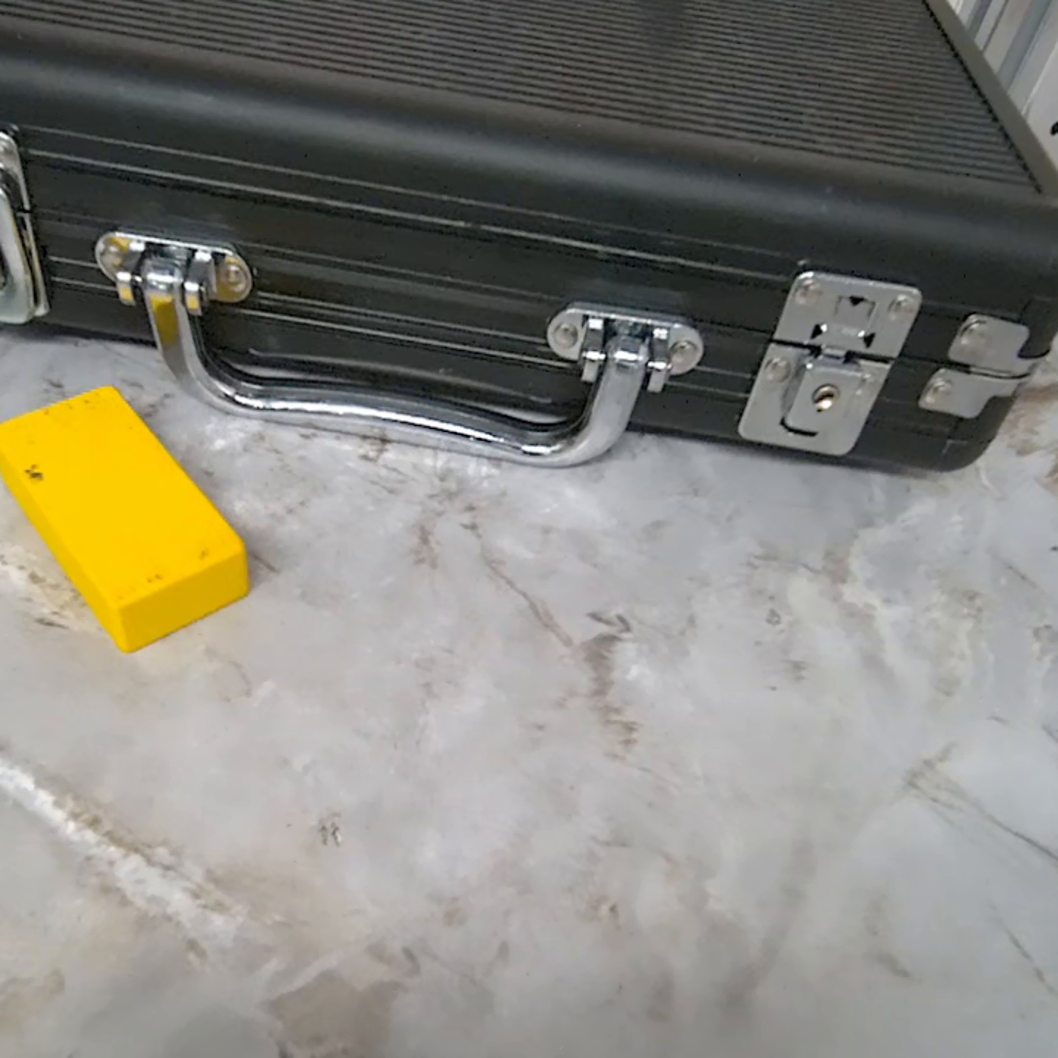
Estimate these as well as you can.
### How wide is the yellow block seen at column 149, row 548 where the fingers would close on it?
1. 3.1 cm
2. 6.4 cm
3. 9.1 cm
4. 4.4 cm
1

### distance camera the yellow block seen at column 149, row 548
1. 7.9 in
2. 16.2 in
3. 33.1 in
1

